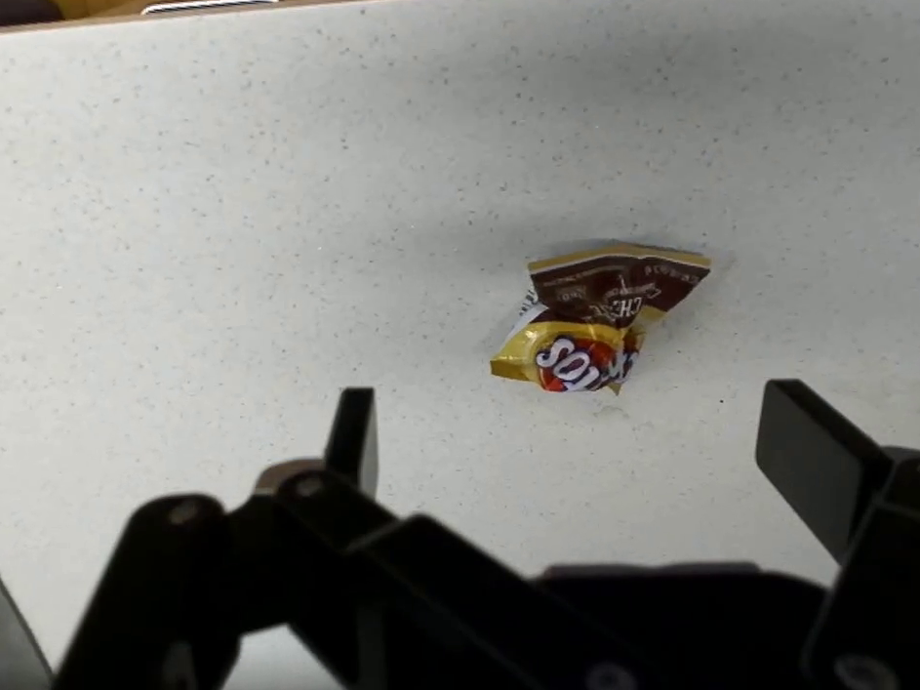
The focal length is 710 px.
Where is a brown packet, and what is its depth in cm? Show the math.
Location: (607, 291)
Endpoints: (578, 391), (620, 244)
Apparent span = sqrt((620 - 578)^2 + (391 - 244)^2) = 153 px
True span ≈ 9.4 cm
Depth = focal length * true span / apparent span = 710 * 9.4 / 153 = 43.6 cm
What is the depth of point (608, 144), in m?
0.427
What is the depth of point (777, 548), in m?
0.608
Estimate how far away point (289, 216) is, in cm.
45.0
